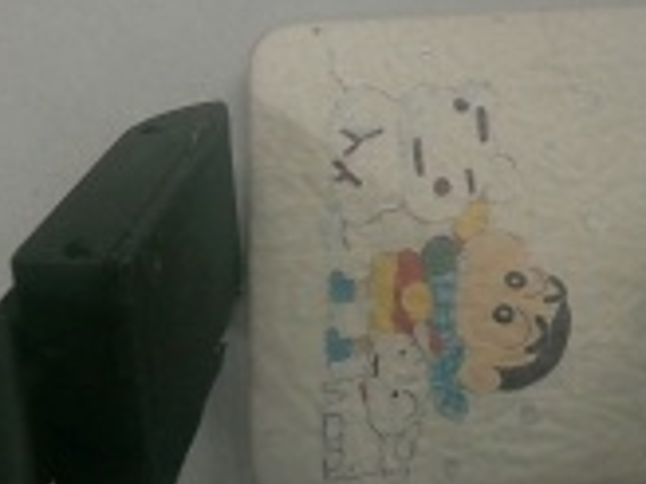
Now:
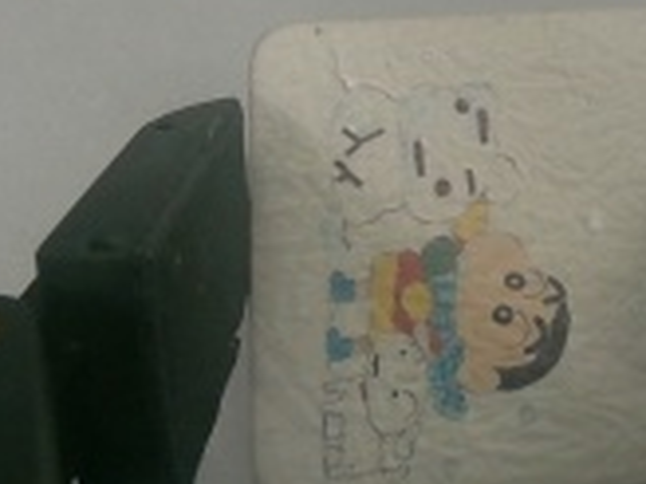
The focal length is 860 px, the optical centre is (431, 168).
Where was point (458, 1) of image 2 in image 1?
out of view
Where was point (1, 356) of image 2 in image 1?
on the gripper
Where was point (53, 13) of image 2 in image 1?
out of view
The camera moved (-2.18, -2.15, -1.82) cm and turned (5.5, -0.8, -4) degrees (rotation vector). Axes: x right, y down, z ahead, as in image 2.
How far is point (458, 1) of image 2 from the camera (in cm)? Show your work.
Match in image 1: out of view, so can't triangulate
Depth by eye ≈ 14.6 cm
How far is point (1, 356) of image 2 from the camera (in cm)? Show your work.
Match in image 1: it moves with the camera, so can't triangulate
Depth by eye ≈ 6.3 cm
